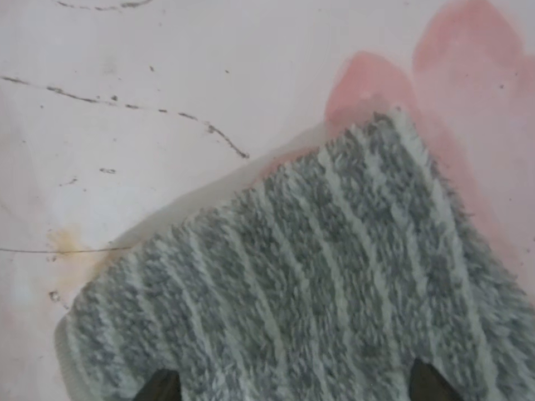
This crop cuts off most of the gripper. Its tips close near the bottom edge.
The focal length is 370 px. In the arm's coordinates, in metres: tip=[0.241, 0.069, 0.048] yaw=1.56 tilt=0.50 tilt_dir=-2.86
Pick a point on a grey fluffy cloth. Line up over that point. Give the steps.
Grey fluffy cloth: at (337, 274)
Going straight down, the gripper lands at: (305, 346)
Error right in the image ≈ 0.011 m
Error up in the image ≈ 0.022 m
Image right, in the arm's axes = (cos(yaw), sin(yaw)) = (cos(1.56), sin(1.56)) = (0.011, 1.000)
Image up, in the arm's axes = (-sin(yaw), cos(yaw)) = (-1.000, 0.011)
Move = error right × image right + error up × image up = 0.011 × (0.011, 1.000) + 0.022 × (-1.000, 0.011) = (-0.022, 0.011) m
Goal = tip + move = (0.241, 0.069) + (-0.022, 0.011) = (0.219, 0.080) m
Length of the move = √((-0.022)² + 0.011²) = 0.025 m
Lined up to begin with (within 0.02 m)? 0.025 ≥ 0.02, so no
